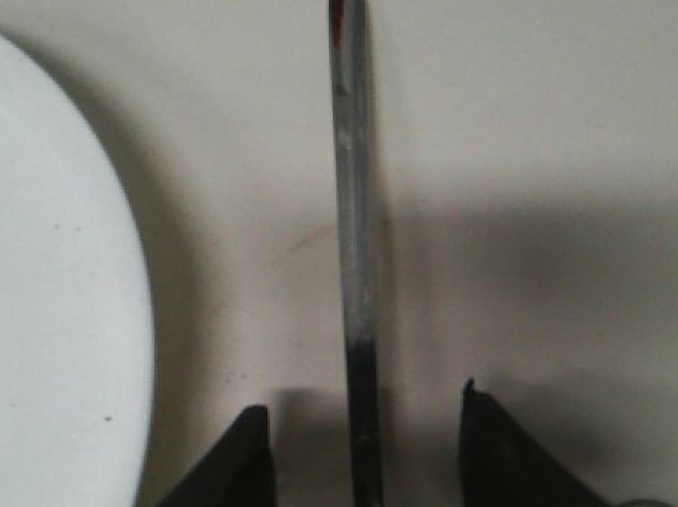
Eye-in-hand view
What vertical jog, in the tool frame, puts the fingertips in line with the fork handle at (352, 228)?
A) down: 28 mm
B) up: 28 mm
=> B
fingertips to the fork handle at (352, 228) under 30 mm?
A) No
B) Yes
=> A
